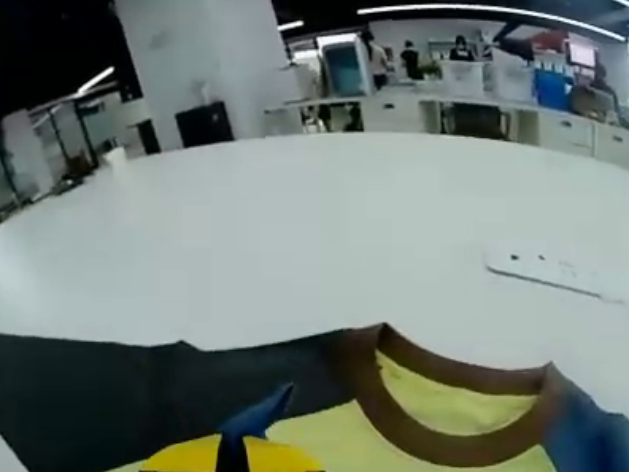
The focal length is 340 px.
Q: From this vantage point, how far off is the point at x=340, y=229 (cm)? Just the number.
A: 37.5
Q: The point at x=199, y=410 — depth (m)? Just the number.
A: 0.174
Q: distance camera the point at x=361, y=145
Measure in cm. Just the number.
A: 74.6
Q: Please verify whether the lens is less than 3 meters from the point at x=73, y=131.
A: No.
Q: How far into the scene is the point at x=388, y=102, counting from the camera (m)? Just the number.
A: 2.032
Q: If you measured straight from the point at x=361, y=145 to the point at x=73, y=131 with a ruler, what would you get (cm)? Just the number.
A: 643.1
